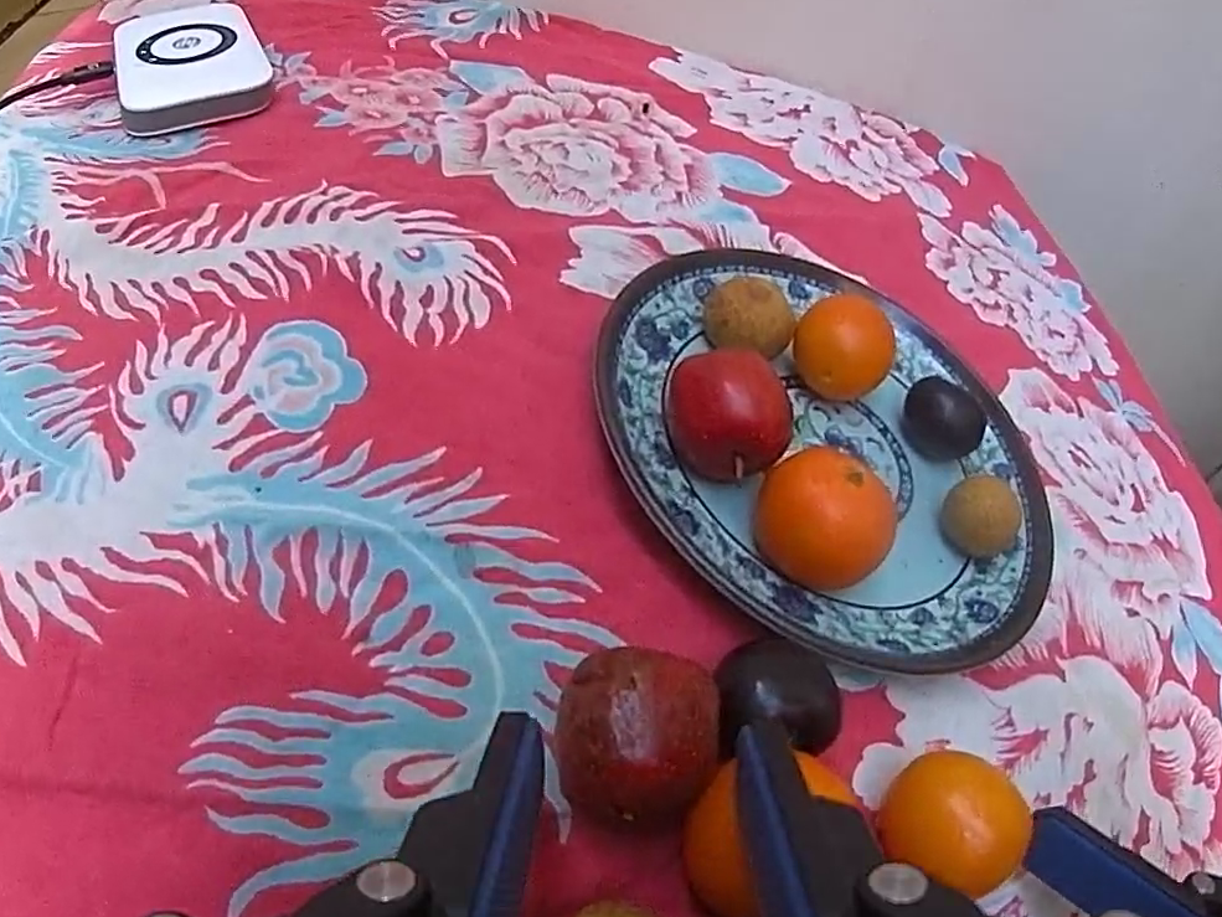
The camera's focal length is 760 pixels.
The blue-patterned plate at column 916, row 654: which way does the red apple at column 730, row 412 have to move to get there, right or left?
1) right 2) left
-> 1
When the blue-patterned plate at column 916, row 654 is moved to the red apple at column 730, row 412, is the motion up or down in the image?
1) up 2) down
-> 1
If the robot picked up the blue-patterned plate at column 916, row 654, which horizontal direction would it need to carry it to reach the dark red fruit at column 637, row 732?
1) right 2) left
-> 2
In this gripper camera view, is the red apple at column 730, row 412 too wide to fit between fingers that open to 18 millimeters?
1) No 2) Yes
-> 2
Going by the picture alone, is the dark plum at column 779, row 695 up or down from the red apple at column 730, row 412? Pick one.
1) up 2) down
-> 2
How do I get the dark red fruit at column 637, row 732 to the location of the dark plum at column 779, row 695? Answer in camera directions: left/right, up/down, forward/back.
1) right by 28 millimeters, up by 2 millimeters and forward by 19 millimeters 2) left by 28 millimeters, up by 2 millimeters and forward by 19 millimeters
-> 1
